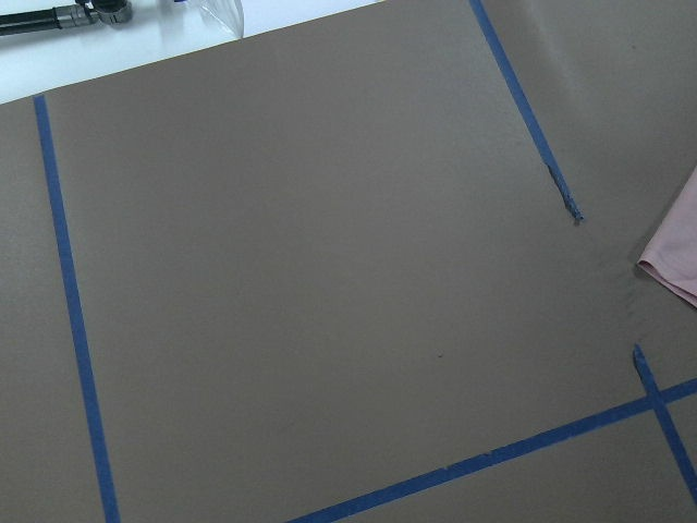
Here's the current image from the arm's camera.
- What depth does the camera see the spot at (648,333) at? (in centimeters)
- The spot at (648,333) sits about 39.2 cm away.
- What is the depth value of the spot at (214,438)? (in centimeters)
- 37.2 cm or so.
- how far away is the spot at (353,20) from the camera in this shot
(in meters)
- The spot at (353,20) sits about 0.464 m away.
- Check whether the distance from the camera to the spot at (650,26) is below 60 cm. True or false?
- True.
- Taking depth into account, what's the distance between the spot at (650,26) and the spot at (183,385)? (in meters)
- Looks like 0.515 m.
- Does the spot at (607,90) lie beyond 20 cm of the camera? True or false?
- True.
